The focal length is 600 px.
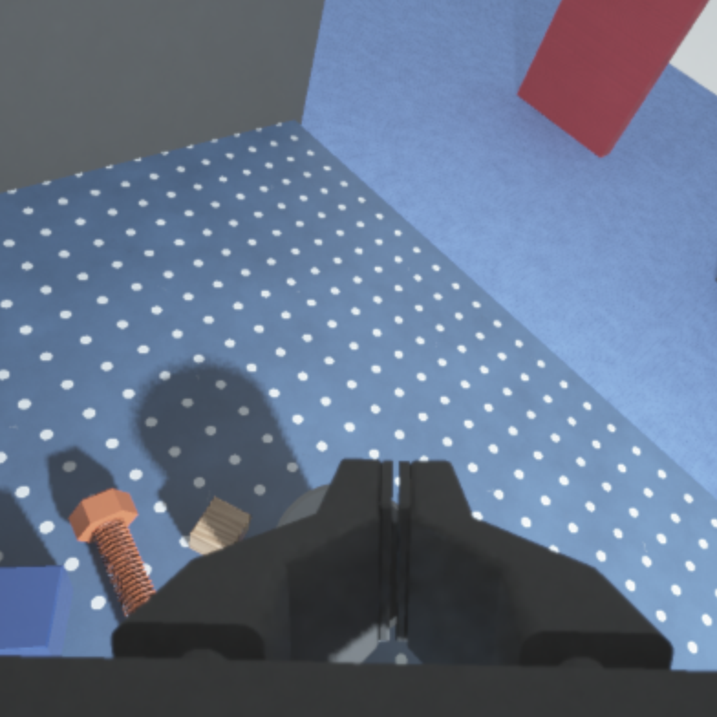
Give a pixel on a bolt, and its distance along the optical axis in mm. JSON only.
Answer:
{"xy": [114, 544], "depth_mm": 370}

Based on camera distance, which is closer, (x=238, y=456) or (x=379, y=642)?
(x=379, y=642)

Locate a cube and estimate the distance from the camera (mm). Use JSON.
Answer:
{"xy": [218, 527], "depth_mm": 387}

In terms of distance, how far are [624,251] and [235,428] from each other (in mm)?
2347

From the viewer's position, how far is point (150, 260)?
1.774ft

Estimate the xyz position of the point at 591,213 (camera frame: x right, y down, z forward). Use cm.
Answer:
(101.2, -63.2, 253.0)

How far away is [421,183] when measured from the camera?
2.338 meters

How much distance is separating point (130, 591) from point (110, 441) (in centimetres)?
11.5

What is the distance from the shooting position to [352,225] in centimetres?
63.6

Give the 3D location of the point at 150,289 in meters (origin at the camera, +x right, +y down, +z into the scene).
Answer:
(-0.175, -0.059, 0.521)

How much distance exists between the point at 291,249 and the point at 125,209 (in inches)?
6.11

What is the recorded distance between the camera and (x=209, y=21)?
1.826ft

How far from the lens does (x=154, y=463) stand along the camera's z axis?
431 mm

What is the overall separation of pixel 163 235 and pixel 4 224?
125 millimetres

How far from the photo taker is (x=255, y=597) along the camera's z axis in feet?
0.212

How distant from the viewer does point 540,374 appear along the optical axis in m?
0.574

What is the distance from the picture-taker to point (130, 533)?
40.0 cm
